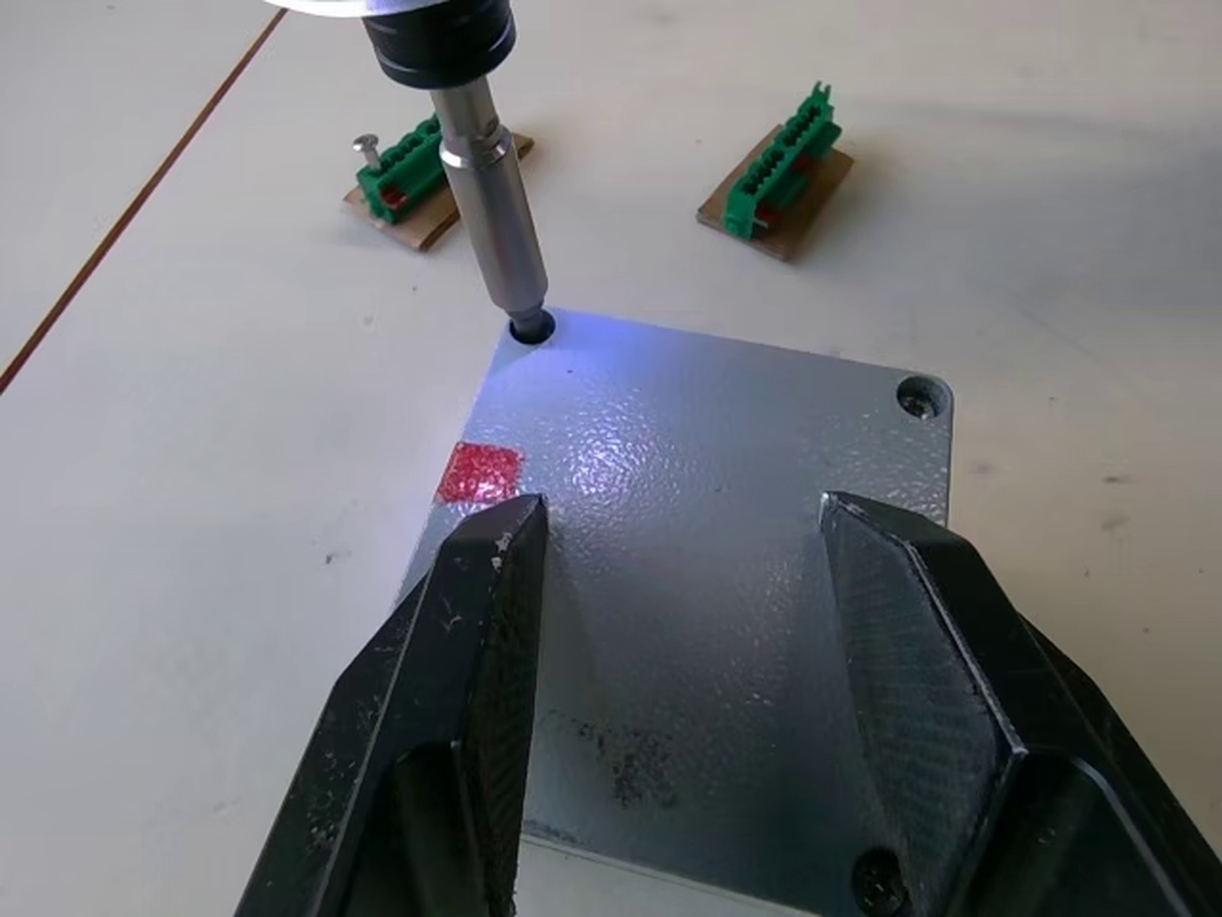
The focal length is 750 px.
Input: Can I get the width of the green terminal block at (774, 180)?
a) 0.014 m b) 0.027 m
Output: a)
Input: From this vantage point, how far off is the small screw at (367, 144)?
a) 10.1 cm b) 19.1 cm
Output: b)
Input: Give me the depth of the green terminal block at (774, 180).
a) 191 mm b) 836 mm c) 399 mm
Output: a)
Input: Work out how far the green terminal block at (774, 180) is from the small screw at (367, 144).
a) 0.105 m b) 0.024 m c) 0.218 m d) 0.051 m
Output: a)
